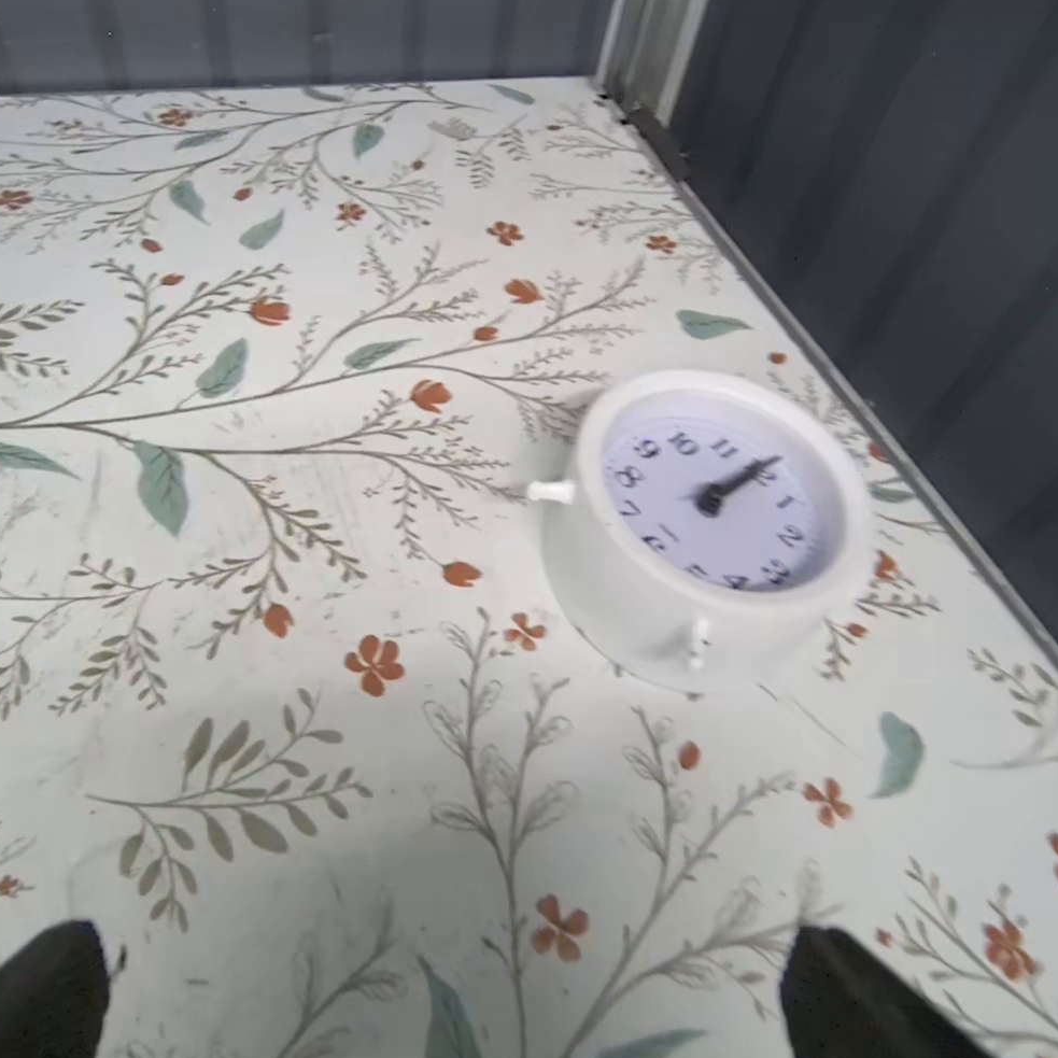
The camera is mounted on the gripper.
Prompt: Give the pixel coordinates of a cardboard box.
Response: No cardboard box in view, so I can't say.

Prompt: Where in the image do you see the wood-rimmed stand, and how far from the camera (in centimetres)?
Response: This image doesn't seem to have a wood-rimmed stand in it.

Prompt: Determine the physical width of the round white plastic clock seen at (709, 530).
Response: Roughly 8.4 cm

